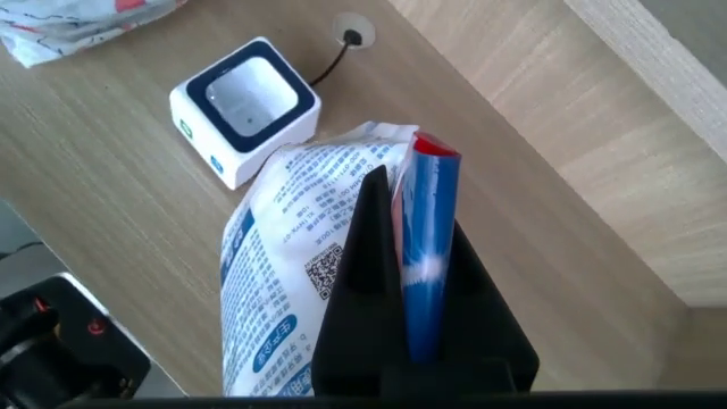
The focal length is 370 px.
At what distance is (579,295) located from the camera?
17.77 inches

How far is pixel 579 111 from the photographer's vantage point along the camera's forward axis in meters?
0.422

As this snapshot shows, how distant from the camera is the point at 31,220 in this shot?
1.030 feet

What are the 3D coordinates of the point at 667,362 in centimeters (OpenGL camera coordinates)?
(35.9, -18.9, -43.5)

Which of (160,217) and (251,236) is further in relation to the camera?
(160,217)

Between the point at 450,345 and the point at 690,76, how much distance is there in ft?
0.719

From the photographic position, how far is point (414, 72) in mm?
483

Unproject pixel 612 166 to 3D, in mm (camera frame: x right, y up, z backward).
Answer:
(295, 44, -436)

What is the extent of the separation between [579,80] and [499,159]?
125mm

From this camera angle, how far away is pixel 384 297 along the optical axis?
0.077 metres

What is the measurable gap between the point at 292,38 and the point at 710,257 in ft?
1.790

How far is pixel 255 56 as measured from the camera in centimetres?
35.0

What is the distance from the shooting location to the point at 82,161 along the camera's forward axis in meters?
0.339

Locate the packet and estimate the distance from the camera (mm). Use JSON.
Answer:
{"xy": [302, 283], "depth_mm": 113}

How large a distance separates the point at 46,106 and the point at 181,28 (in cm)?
15.3

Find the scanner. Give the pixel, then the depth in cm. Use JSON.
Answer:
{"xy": [245, 108], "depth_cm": 33.9}

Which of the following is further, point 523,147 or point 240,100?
point 523,147

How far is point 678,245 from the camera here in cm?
43.8
